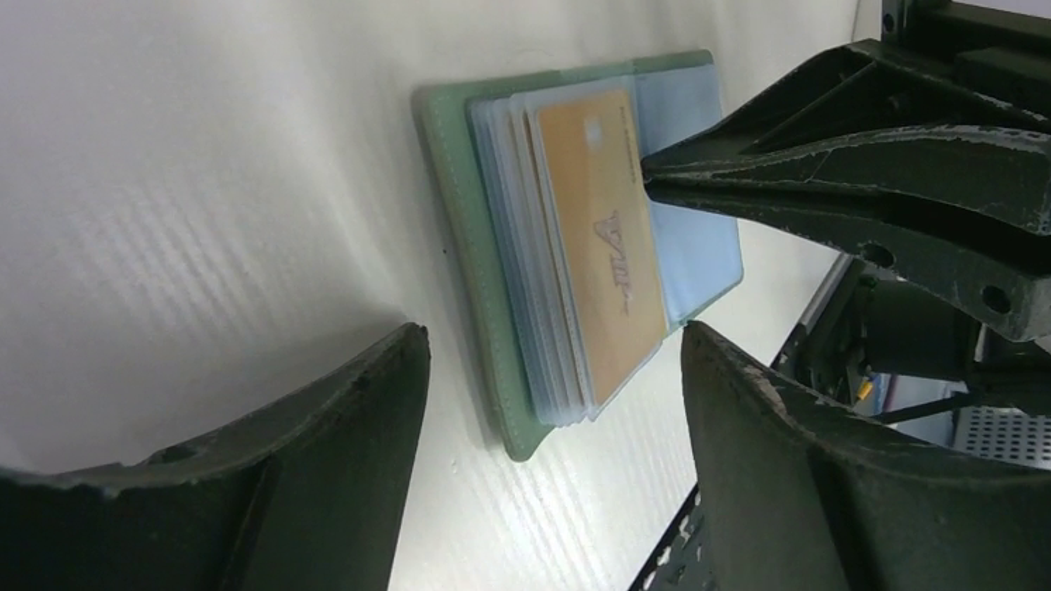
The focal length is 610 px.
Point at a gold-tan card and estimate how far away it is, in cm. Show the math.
Position in the image: (587, 125)
Opposite edges: (582, 100), (632, 370)
Size in pixels = sqrt((632 - 582)**2 + (370 - 100)**2) = 275 px
Physical size ~ 8.4 cm
Distance = focal length * physical size / size in pixels = 610 * 8.4 / 275 = 18.6 cm
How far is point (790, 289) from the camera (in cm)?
34.0
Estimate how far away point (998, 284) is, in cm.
15.0
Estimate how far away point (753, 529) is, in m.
0.09
